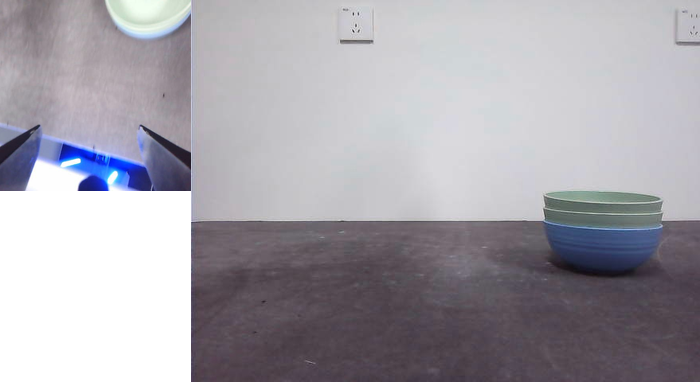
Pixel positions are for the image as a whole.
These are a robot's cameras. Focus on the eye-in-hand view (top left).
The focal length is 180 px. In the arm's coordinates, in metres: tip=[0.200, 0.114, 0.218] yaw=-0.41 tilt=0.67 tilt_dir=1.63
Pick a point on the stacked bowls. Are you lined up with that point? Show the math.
Stacked bowls: pixel (151, 16)
Spot straight below the gripper: (128, 132)
Error right in the image ≈ 0.053 m
Error up in the image ≈ 0.209 m
Image right, in the arm's axes = (cos(yaw), sin(yaw)) = (cos(-0.41), sin(-0.41)) = (0.917, -0.399)
Image up, in the arm's axes = (-sin(yaw), cos(yaw)) = (0.399, 0.917)
Move = error right × image right + error up × image up = 0.053 × (0.917, -0.399) + 0.209 × (0.399, 0.917) = (0.132, 0.171) m
Target = tip + move = (0.200, 0.114) + (0.132, 0.171) = (0.332, 0.285) m
Distance to move = √(0.132² + 0.171²) = 0.216 m
Lined up (within 0.02 m)? 0.216 ≥ 0.02, so no
